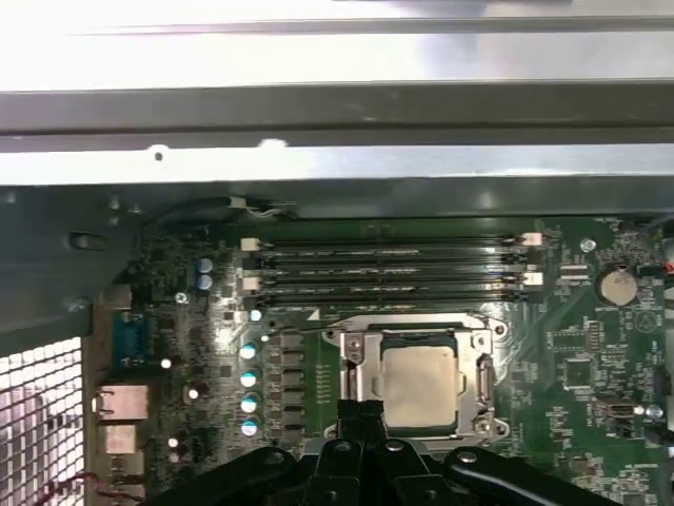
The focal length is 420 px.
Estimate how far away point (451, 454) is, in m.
0.11
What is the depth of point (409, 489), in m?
0.09
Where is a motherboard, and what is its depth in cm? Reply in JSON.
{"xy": [503, 334], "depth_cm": 23.2}
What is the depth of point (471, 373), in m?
0.23
